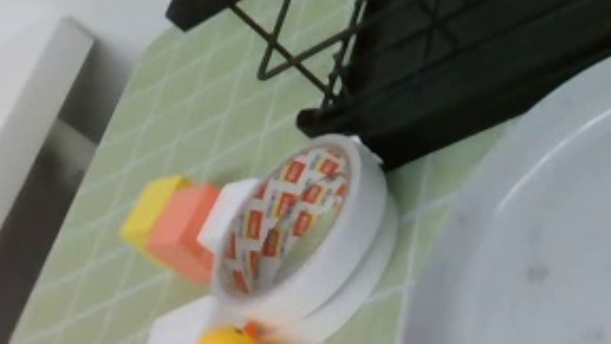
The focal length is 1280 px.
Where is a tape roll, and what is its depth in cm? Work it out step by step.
Location: (308, 224)
Opposite edges: (228, 307), (376, 158)
Apparent span = sqrt((376 - 228)^2 + (307 - 158)^2) = 210 px
Real span ≈ 9.4 cm
Depth = focal length * real span / apparent span = 1280 * 9.4 / 210 = 57.3 cm
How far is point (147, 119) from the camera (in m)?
0.89
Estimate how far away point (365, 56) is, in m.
0.68
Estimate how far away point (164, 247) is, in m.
0.68
